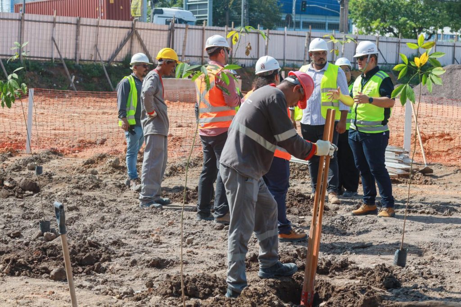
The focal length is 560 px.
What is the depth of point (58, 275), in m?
4.820
